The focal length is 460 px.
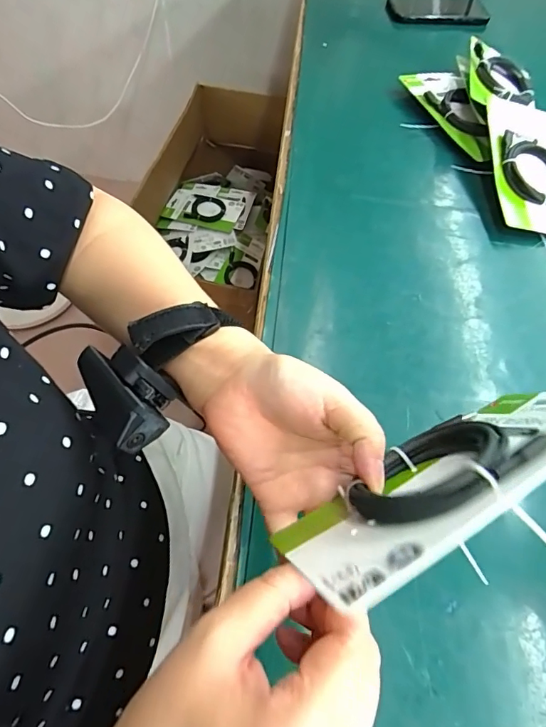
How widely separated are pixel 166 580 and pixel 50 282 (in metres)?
0.26

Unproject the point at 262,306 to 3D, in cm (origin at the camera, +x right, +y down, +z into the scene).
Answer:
(-1.0, -5.3, 42.3)

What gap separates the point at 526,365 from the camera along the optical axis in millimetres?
411

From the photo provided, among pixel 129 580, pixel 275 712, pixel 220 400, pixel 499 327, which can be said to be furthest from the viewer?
pixel 499 327

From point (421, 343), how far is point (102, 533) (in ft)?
0.97

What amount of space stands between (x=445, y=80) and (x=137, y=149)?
109.7cm

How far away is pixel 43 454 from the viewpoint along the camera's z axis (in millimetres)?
247

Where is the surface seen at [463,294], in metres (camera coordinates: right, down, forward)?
(0.184, -0.068, 0.442)

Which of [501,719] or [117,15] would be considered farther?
[117,15]

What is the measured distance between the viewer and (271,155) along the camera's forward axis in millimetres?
1220

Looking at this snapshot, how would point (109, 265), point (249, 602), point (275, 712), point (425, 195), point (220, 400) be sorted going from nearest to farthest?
point (275, 712)
point (249, 602)
point (220, 400)
point (109, 265)
point (425, 195)

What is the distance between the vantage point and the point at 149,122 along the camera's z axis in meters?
1.35

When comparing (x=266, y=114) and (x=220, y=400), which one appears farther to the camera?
(x=266, y=114)

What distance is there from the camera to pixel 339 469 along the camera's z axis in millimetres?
273

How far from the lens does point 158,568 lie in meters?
0.40

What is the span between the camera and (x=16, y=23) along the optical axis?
1.24 meters

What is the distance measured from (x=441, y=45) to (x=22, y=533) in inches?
34.69

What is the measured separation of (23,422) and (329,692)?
184 mm

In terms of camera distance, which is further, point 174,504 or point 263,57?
point 263,57

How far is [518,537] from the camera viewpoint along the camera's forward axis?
1.077 feet

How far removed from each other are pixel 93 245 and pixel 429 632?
1.113 feet

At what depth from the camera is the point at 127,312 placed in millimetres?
337

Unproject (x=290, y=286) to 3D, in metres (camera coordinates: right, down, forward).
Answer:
(0.017, -0.075, 0.440)
